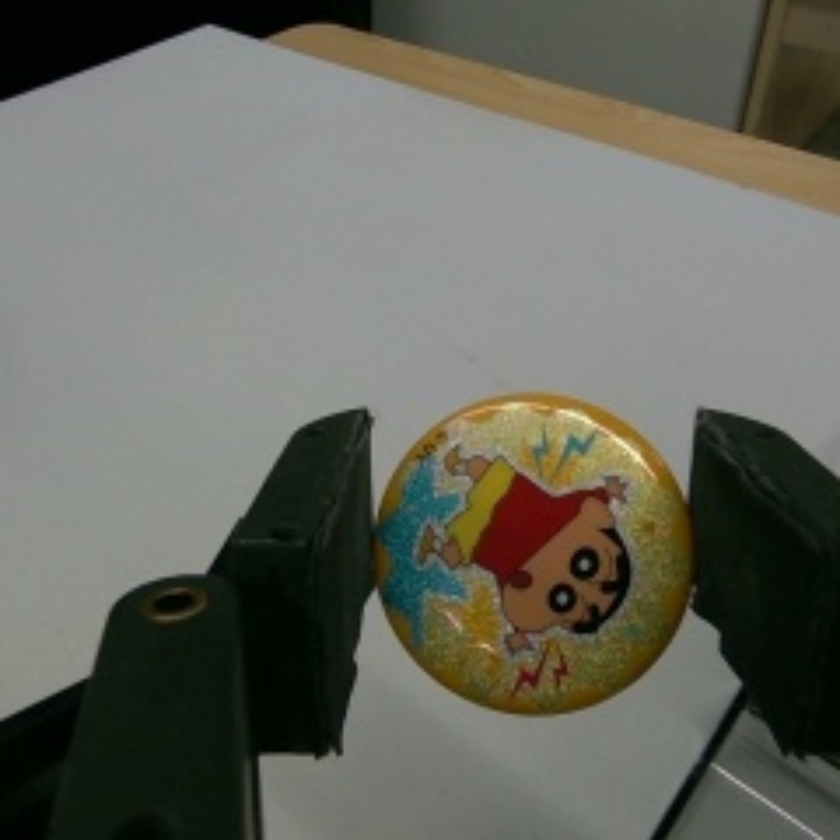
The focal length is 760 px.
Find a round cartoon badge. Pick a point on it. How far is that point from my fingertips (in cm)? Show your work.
Where the fingertips would meet: at (524, 463), depth: about 11.2 cm
Round cartoon badge: at (533, 533), depth: about 8.6 cm
Forward = object depth - fingertip depth = 8.6 - 11.2 = -2.6 cm
Right of the fingertips: about -0.1 cm
Down from the fingertips: about 0.6 cm
Total distance = sqrt(forward^2 + right^2 + down^2) = sqrt((-2.6)^2 + (-0.1)^2 + 0.6^2) = 2.7 cm
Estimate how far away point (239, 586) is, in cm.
6.8
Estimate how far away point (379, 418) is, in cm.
25.7
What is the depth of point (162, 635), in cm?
6.1
